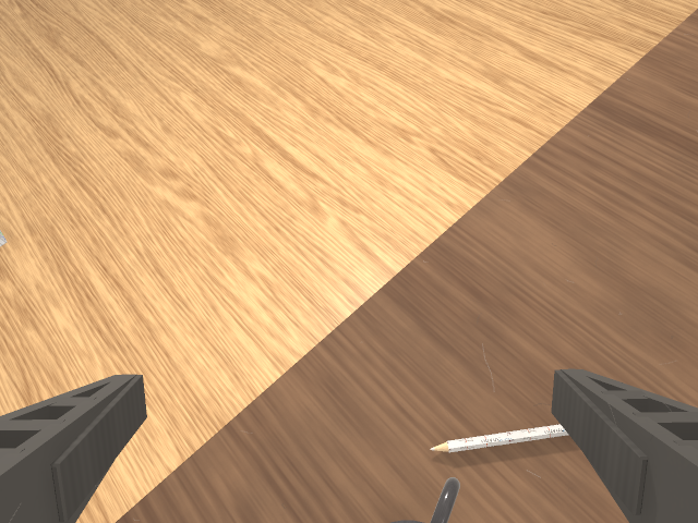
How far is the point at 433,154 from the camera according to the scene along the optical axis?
5.278 feet

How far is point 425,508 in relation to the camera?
1.289 ft

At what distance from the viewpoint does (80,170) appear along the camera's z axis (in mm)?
1809

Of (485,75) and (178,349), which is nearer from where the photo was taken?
(178,349)

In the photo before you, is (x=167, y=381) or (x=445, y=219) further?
(x=445, y=219)

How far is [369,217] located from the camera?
1.516m

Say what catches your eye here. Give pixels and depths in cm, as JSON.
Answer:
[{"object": "pencil", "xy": [502, 438], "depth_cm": 40.3}]

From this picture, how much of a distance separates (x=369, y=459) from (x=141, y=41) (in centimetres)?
228.7

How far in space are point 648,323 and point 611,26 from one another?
1.767m

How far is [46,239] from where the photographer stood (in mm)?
1660

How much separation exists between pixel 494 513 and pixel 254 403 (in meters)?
0.222

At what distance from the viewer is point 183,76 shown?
6.580 ft

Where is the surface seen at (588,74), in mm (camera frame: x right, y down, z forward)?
(816, -637, 1692)

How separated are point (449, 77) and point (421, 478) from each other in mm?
1639

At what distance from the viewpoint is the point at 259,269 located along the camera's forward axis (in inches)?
58.10

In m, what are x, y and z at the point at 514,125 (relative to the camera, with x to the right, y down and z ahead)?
(0.540, -0.444, 1.621)

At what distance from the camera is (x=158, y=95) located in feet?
6.455

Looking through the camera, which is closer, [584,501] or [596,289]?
[584,501]
